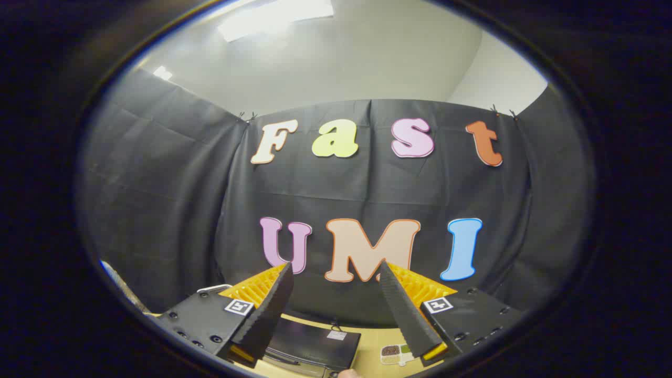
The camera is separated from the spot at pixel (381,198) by 665 millimeters.
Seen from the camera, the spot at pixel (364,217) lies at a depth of 662 millimeters.
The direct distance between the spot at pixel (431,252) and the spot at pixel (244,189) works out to 993 millimeters.
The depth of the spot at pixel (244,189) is 877 millimeters.
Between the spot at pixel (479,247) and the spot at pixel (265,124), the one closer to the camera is the spot at pixel (479,247).
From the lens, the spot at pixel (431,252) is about 556 millimeters away.
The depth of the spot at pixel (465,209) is 557 millimeters.
